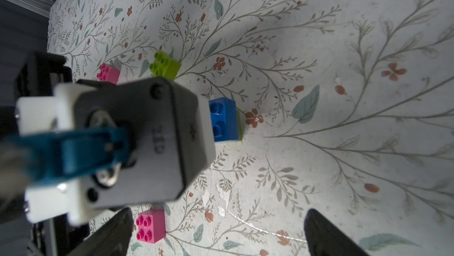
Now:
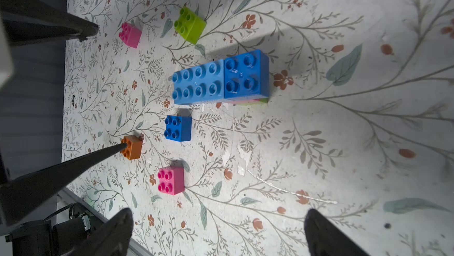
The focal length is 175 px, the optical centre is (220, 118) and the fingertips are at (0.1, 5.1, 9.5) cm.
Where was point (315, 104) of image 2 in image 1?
[285, 141]
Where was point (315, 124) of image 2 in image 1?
[287, 160]
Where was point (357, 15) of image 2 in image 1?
[311, 59]
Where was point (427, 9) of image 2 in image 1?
[367, 55]
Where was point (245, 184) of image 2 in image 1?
[227, 226]
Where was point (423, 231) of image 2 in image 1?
out of view
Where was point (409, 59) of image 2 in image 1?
[359, 99]
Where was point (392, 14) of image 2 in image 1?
[340, 59]
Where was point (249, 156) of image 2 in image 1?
[229, 196]
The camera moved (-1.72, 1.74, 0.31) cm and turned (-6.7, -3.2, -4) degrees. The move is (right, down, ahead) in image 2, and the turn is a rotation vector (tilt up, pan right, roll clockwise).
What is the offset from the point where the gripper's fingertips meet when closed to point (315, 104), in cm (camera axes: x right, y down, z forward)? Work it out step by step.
In image 1: (285, 141)
Lens distortion: small, but non-square pixels can throw off triangulation
Depth ≈ 15.7 cm
Right of the camera = (x − centre x) × depth ÷ focal length = (315 − 220) × 15.7 ÷ 175 = 8.5 cm
Down from the camera = (y − centre y) × depth ÷ focal length = (104 − 118) × 15.7 ÷ 175 = -1.3 cm
Offset = (right, down, depth) − fingertips = (8.5, -1.3, 15.7) − (0.1, 5.1, 9.5) = (8.4, -6.4, 6.2) cm
Is that point where the fingertips would close? no
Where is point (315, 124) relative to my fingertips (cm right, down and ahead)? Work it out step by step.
In image 1: (287, 160)
Lens distortion: small
Without the rotation = (287, 160) rotated by (6.7, 3.2, 4) degrees = (294, 144)
Disparity in x = 294 − 315 = -21 px
Pixels from centre = 294 − 220 = 74 px
Depth = (focal length × move right − pixels from centre × move ahead) ÷ disparity = (175 × (-1.72) − 74 × 0.31) ÷ (-21) = (-301 − 22.94) ÷ (-21) = -323.94 ÷ (-21) = 15.4 cm
Right of the camera = (x − centre x) × depth ÷ focal length = (315 − 220) × 15.4 ÷ 175 = 8.4 cm
Down from the camera = (y − centre y) × depth ÷ focal length = (124 − 118) × 15.4 ÷ 175 = 0.5 cm
Offset = (right, down, depth) − fingertips = (8.4, 0.5, 15.4) − (0.1, 5.1, 9.5) = (8.3, -4.6, 5.9) cm
Is that point where the fingertips would close? no
